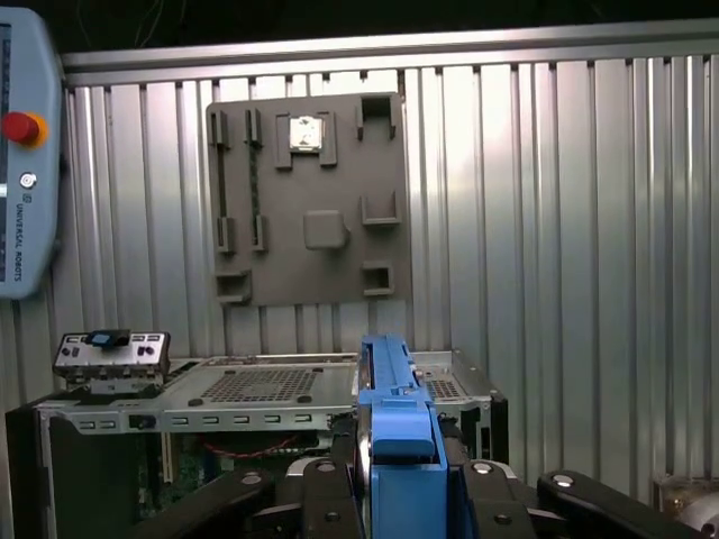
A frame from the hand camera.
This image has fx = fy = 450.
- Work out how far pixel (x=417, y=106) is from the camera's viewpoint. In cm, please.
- 46.8 cm
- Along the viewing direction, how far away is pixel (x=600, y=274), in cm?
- 47.1 cm
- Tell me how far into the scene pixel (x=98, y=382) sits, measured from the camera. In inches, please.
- 14.2 in
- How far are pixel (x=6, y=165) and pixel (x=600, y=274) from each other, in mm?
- 627 mm
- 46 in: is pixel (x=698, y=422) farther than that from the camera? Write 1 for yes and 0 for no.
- 0
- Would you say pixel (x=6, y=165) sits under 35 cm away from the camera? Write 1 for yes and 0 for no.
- 0
